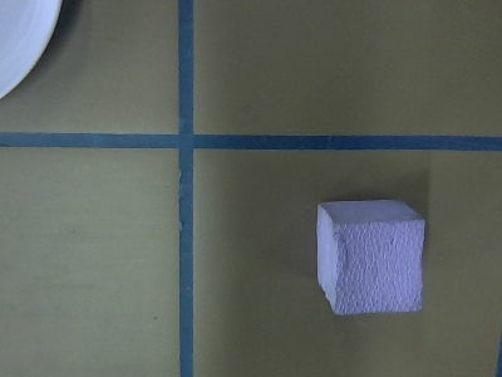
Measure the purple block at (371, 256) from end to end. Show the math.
True size ≈ 7.4 cm
Endpoints: (371, 201), (371, 312)
Size in the image = 312 - 201 = 111 px
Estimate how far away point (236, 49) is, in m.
0.382
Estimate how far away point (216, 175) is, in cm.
40.0
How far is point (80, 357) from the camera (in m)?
0.429
